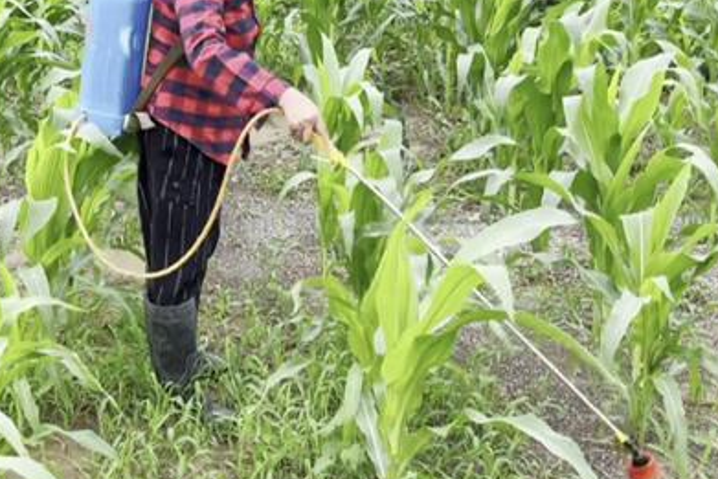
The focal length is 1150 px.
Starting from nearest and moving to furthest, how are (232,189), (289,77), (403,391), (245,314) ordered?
(403,391), (245,314), (232,189), (289,77)

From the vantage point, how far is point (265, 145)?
4.94 meters

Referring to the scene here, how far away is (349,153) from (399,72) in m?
2.32

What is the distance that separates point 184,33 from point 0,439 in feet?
3.56

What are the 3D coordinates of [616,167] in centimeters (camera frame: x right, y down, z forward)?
(67, -19, 300)

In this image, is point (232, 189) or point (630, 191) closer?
point (630, 191)

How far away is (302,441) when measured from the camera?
111 inches

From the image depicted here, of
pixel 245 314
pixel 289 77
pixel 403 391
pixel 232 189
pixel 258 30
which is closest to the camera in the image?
pixel 403 391

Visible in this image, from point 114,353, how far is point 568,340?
4.57ft

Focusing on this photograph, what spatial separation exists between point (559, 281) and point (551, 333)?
4.83ft

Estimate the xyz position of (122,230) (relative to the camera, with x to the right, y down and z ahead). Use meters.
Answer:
(-0.83, -0.03, 4.02)

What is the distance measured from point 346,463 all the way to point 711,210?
180 centimetres

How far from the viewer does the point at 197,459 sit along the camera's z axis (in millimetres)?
2886

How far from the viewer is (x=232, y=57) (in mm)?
2539

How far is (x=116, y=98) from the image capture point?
9.20 feet

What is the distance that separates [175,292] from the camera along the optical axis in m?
2.96

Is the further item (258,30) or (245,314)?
(245,314)

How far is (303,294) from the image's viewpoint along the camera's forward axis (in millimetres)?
3678

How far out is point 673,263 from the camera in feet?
8.52

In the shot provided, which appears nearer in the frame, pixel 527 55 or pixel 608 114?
pixel 608 114

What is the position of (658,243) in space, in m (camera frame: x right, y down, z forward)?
(0.69, 0.01, 2.66)

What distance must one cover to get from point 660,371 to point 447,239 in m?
0.62

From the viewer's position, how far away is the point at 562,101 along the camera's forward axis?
128 inches
